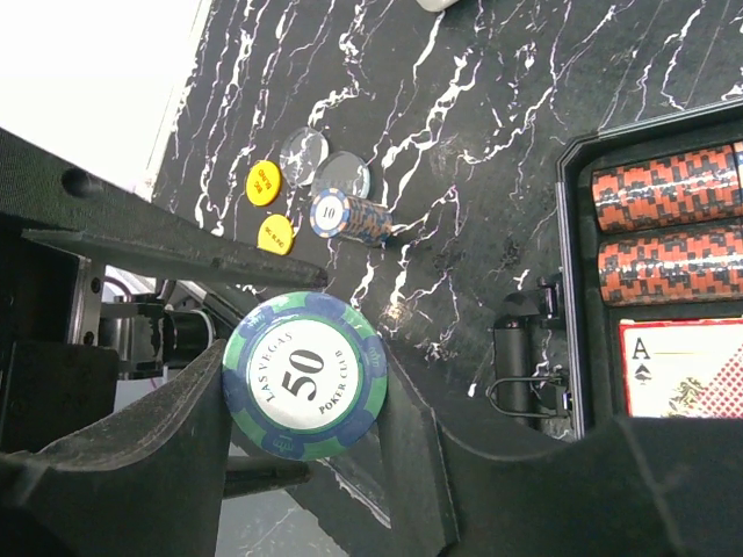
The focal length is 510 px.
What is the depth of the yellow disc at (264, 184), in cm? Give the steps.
Actual size ≈ 5.0 cm
Opposite edges: (264, 160), (264, 205)
Apparent size = 205 − 160 = 45 px
Distance from the camera = focal length × actual size / apparent size = 510 × 5.0 / 45 = 56.7 cm
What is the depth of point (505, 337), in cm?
35.2
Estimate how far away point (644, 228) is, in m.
0.294
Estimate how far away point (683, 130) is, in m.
0.278
